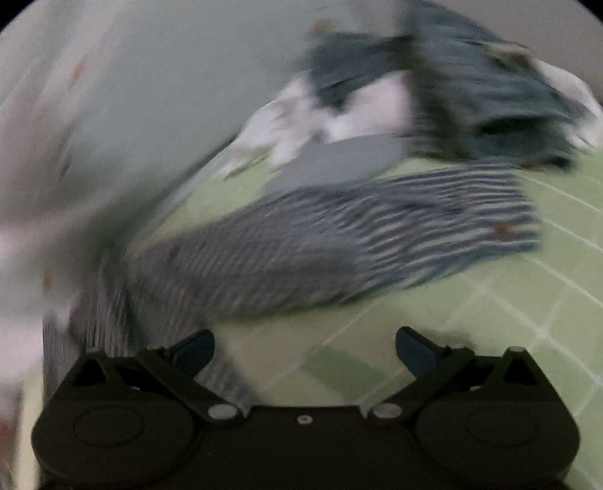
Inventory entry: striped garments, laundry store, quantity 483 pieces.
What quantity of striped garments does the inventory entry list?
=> The entry lists 483 pieces.
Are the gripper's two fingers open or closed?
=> Open, with a gap between them
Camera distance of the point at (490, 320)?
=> 123 mm
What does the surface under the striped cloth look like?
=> It is a pale green surface with a pattern of white crossing lines.
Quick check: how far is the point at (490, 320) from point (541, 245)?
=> 64 mm
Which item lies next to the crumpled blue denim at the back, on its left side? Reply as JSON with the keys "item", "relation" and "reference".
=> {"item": "white cloth", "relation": "next to", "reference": "blue denim"}
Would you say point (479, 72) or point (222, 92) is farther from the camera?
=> Point (222, 92)
